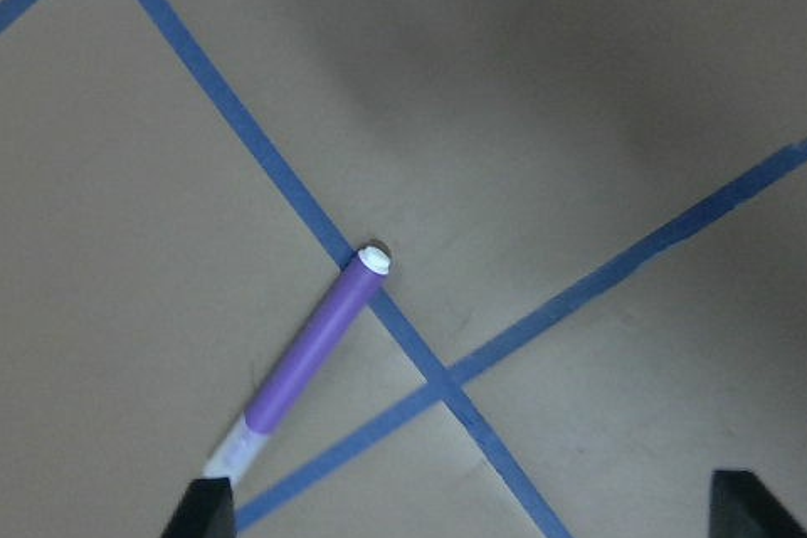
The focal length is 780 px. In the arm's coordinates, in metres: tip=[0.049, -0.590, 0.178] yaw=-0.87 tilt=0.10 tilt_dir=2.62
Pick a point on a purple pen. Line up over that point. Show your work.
Purple pen: at (362, 276)
Spot straight below the gripper: (476, 284)
Error right in the image ~ -0.047 m
Error up in the image ~ 0.007 m
Image right, in the arm's axes = (cos(yaw), sin(yaw)) = (cos(-0.87), sin(-0.87)) = (0.645, -0.764)
Image up, in the arm's axes = (-sin(yaw), cos(yaw)) = (0.764, 0.645)
Move = error right * image right + error up * image up = -0.047 * (0.645, -0.764) + 0.007 * (0.764, 0.645) = (-0.025, 0.040) m
Goal = tip + move = (0.049, -0.590) + (-0.025, 0.040) = (0.024, -0.550) m
Length of the move = sqrt((-0.025)**2 + 0.040**2) = 0.047 m
Lined up already (within 0.02 m)? 0.047 >= 0.02, so no
